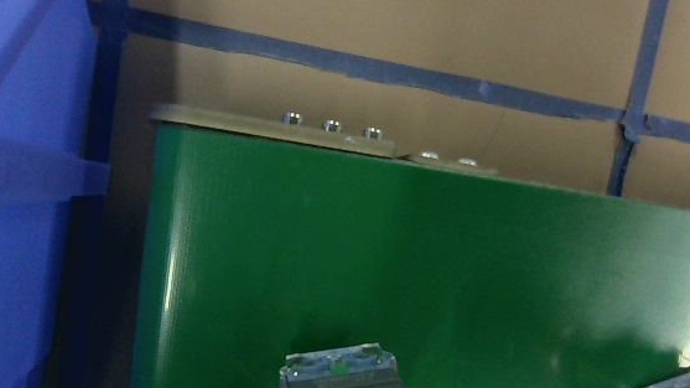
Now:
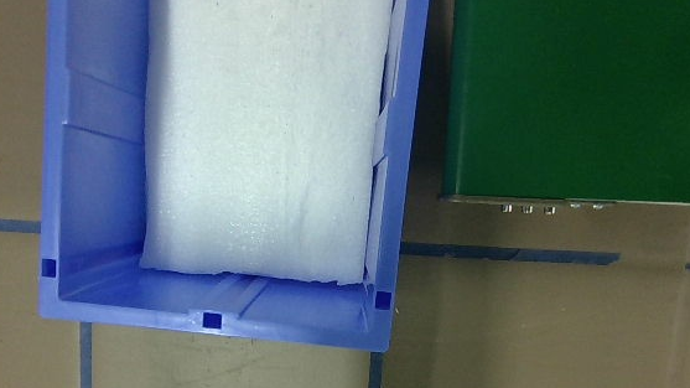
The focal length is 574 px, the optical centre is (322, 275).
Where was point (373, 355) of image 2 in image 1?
out of view
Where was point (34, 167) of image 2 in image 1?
out of view
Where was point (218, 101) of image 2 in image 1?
out of view
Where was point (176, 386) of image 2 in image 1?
out of view
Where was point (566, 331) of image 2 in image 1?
out of view
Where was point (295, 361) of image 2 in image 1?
out of view
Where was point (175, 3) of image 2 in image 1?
out of view
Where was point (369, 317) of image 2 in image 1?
out of view
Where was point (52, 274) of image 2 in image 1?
out of view
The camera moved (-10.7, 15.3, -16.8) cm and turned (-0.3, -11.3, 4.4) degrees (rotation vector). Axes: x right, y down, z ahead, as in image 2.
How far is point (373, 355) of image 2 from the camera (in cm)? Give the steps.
In image 1: out of view, so can't triangulate
Depth by eye ≈ 46.6 cm
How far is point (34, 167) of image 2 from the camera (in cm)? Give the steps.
In image 1: out of view, so can't triangulate
Depth by eye ≈ 45.4 cm
